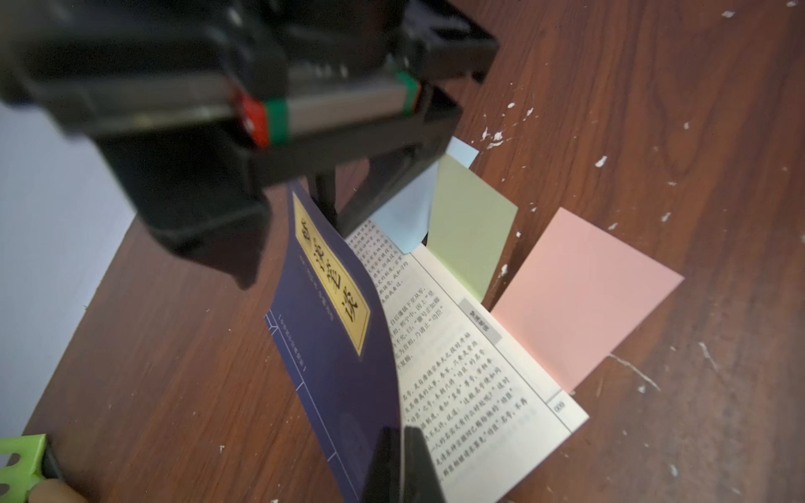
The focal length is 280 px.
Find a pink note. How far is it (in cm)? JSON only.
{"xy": [583, 296], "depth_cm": 14.6}
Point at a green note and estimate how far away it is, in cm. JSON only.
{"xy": [472, 226], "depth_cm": 18.0}
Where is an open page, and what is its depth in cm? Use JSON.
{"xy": [471, 392], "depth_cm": 15.5}
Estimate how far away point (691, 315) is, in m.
0.127
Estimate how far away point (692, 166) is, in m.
0.141
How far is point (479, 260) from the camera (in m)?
0.173
